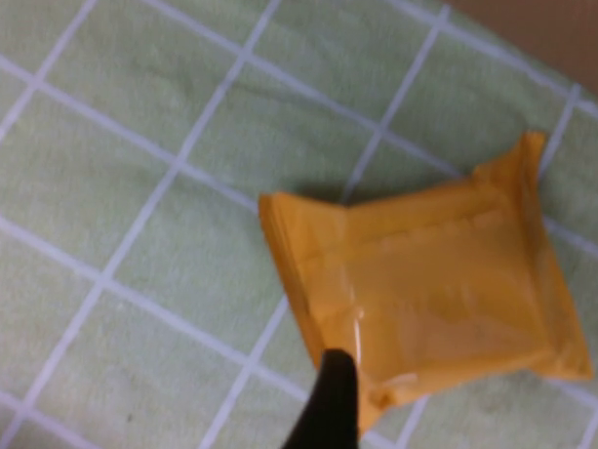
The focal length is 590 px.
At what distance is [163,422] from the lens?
0.18m

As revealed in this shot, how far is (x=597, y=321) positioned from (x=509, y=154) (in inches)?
2.45

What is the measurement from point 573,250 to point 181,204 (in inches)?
5.16

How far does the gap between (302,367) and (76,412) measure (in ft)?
0.23

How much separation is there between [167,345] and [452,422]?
0.301ft

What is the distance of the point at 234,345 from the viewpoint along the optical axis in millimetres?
183

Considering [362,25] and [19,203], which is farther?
[362,25]

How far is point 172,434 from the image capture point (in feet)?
0.58

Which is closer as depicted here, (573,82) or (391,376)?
(391,376)

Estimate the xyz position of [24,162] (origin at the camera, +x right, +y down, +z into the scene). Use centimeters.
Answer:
(-8.6, -1.9, 18.8)

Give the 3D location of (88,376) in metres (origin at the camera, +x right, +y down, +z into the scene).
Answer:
(-0.063, 0.045, 0.177)

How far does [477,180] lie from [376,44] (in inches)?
2.35

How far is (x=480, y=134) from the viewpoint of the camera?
206mm

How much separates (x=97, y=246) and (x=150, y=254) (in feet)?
0.05

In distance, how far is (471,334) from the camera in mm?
174

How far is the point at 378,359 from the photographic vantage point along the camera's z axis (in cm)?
17.1

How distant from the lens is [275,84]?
202 millimetres

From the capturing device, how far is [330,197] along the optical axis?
0.643 ft

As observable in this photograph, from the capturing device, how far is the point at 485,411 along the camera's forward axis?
18.7 cm

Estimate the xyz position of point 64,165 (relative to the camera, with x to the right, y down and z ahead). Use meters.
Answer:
(-0.074, -0.019, 0.189)

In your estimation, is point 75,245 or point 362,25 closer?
point 75,245
